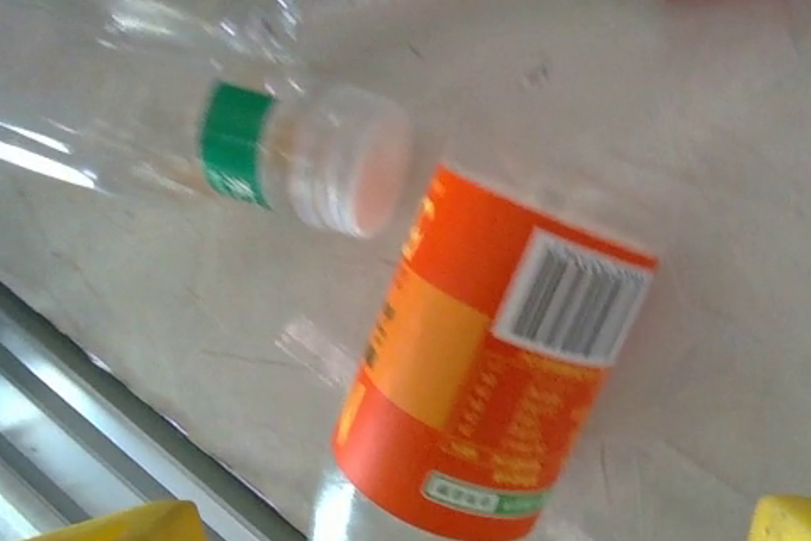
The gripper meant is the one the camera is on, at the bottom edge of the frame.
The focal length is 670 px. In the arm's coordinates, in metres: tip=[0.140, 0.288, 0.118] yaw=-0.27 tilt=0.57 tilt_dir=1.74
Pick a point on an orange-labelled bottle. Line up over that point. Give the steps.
Orange-labelled bottle: pixel (487, 363)
Where the gripper would land: (542, 452)
Offset right in the image ~ -0.010 m
Offset up in the image ~ 0.020 m
Image right, in the arm's axes = (cos(yaw), sin(yaw)) = (cos(-0.27), sin(-0.27)) = (0.964, -0.267)
Image up, in the arm's axes = (-sin(yaw), cos(yaw)) = (0.267, 0.964)
Move = offset right * image right + offset up * image up = -0.010 * (0.964, -0.267) + 0.020 * (0.267, 0.964) = (-0.004, 0.022) m
Goal = tip + move = (0.140, 0.288) + (-0.004, 0.022) = (0.136, 0.310) m
Length of the move = sqrt((-0.004)**2 + 0.022**2) = 0.022 m
Lined up before the move (within 0.02 m)? 0.022 >= 0.02, so no
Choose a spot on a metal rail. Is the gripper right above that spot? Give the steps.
Metal rail: pixel (31, 380)
Where the gripper would land: (542, 452)
Offset right in the image ~ -0.206 m
Offset up in the image ~ 0.009 m
Image right, in the arm's axes = (cos(yaw), sin(yaw)) = (cos(-0.27), sin(-0.27)) = (0.964, -0.267)
Image up, in the arm's axes = (-sin(yaw), cos(yaw)) = (0.267, 0.964)
Move = offset right * image right + offset up * image up = -0.206 * (0.964, -0.267) + 0.009 * (0.267, 0.964) = (-0.196, 0.064) m
Goal = tip + move = (0.140, 0.288) + (-0.196, 0.064) = (-0.056, 0.352) m
Length of the move = sqrt((-0.196)**2 + 0.064**2) = 0.206 m
Lined up (within 0.02 m)? 0.206 >= 0.02, so no
